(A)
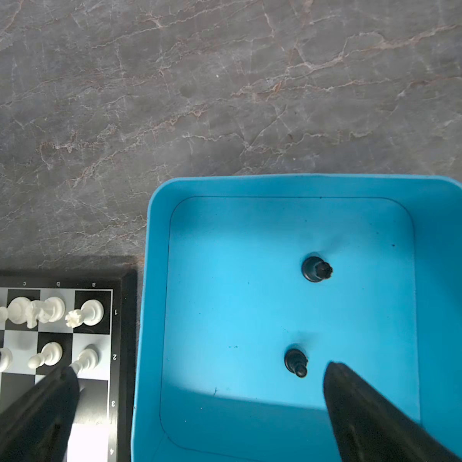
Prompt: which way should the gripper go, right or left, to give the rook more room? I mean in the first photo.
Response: Left.

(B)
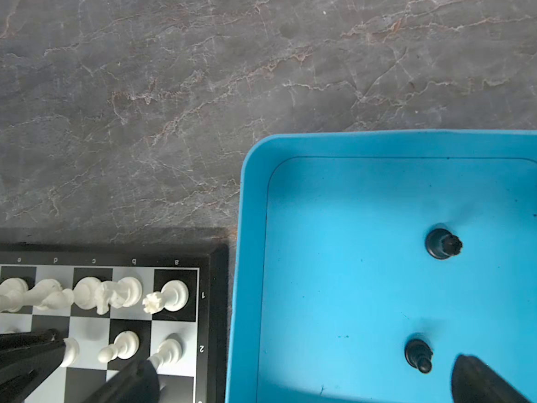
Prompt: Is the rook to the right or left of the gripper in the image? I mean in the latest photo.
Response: Right.

